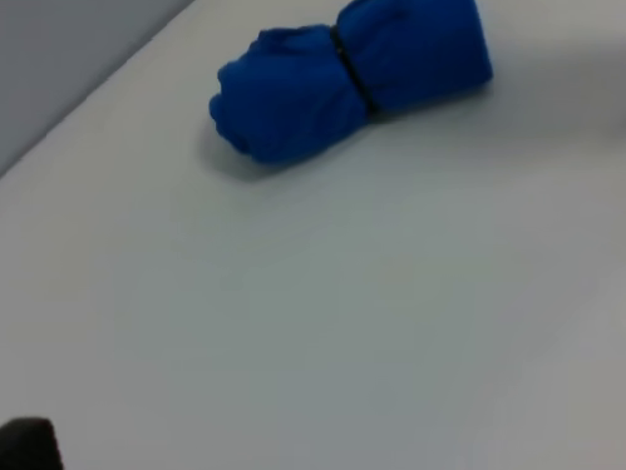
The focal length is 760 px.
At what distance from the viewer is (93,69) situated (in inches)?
22.99

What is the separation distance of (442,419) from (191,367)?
15.7cm

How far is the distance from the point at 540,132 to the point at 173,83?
0.867 feet

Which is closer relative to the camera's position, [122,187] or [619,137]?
[619,137]

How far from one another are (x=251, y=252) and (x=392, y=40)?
0.153 meters

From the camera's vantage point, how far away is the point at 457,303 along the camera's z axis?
41.0 cm

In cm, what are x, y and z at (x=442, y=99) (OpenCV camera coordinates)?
(7.8, -8.2, 46.3)

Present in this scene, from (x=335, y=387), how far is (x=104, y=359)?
16.0cm

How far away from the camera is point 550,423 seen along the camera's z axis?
37.0 centimetres

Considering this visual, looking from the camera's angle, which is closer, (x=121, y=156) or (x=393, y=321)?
(x=393, y=321)

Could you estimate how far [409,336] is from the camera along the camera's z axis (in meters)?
0.413

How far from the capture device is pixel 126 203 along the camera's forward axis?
529mm

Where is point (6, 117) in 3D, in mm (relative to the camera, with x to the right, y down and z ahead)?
(-224, -86, 571)

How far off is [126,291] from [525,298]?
255 millimetres

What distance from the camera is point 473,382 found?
391 millimetres

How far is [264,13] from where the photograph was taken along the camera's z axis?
1.795 feet

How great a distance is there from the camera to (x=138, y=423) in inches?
18.09

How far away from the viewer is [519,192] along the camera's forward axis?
421 mm

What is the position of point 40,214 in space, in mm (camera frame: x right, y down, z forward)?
(-195, -14, 556)

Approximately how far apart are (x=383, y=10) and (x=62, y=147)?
0.278m
